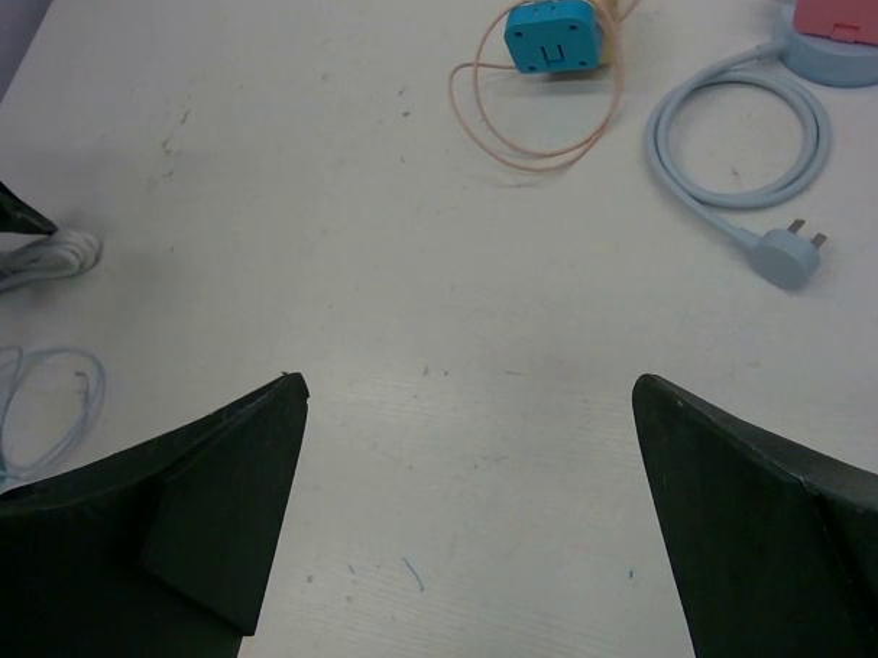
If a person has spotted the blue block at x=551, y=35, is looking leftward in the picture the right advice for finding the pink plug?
no
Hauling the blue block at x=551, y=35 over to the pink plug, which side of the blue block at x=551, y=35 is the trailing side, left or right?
left
